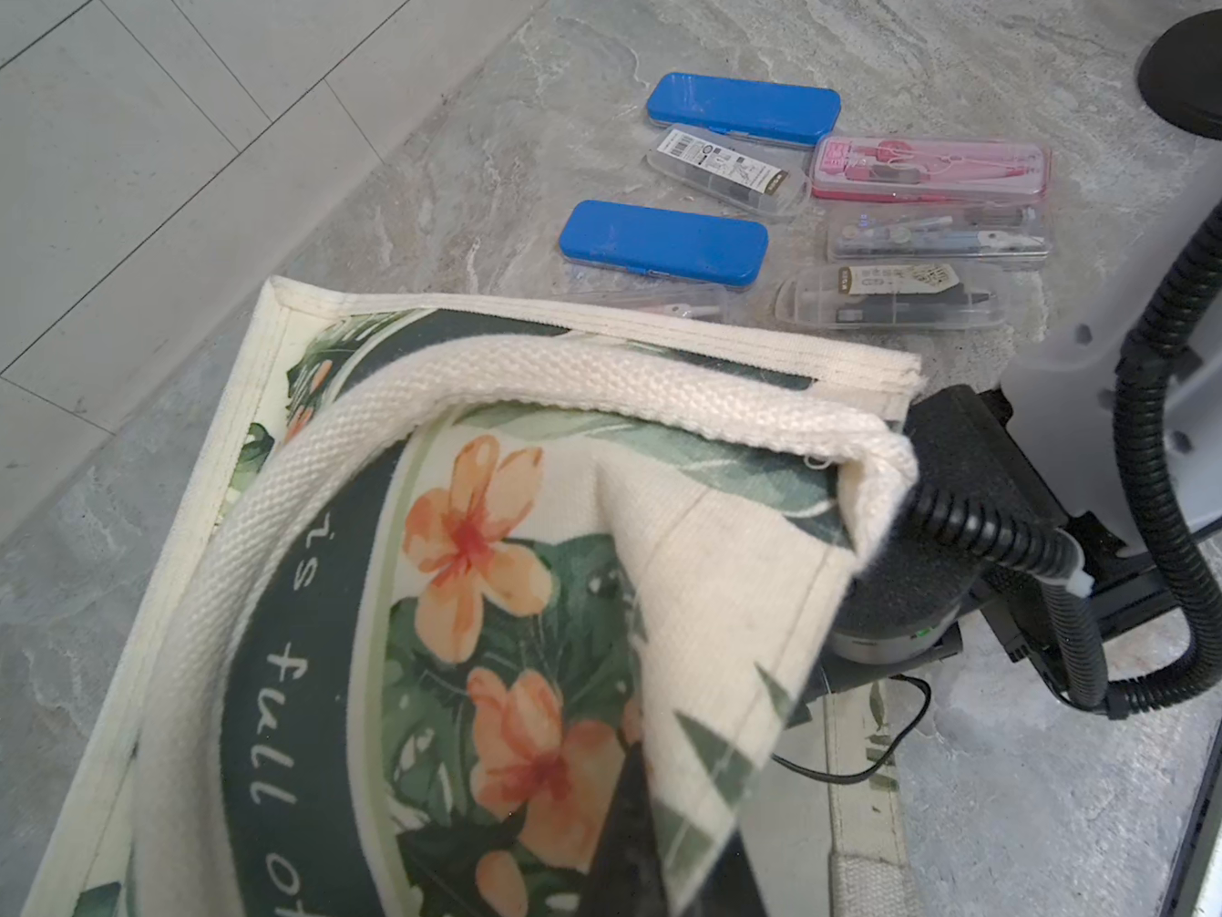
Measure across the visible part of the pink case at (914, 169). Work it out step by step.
True size: about 15.8 cm
Edges: (813, 166), (1048, 175)
Size in pixels = sqrt((1048 - 813)^2 + (175 - 166)^2) = 235 px
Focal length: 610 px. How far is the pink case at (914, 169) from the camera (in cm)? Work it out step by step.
Depth = focal length * true size / size in pixels = 610 * 15.8 / 235 = 41.0 cm
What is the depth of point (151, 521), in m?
0.442
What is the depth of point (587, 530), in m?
0.103
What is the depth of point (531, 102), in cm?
57.5
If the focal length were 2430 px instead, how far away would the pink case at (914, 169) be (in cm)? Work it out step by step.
Depth = focal length * true size / size in pixels = 2430 * 15.8 / 235 = 163.4 cm
